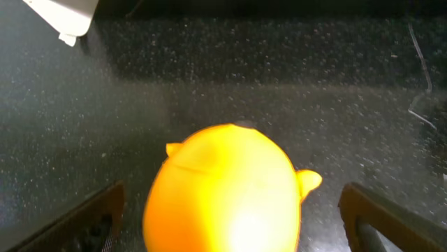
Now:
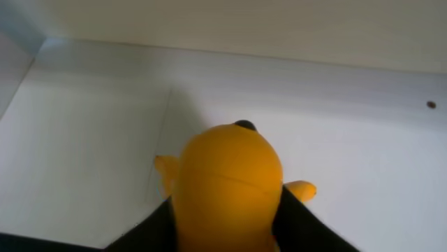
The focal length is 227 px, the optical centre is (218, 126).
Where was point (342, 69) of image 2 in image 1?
out of view
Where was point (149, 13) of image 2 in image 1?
out of view
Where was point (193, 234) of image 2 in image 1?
moved
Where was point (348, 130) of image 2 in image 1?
out of view
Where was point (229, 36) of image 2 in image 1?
out of view
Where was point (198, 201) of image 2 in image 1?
moved
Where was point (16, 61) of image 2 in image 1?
out of view
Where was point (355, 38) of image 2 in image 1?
out of view
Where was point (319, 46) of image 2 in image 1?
out of view
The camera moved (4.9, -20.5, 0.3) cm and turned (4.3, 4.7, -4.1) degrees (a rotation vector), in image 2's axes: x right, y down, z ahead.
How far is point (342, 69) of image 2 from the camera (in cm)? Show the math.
In image 1: out of view, so can't triangulate
Depth ≈ 23.2 cm
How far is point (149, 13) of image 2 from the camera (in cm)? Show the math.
In image 1: out of view, so can't triangulate
Depth ≈ 20.5 cm
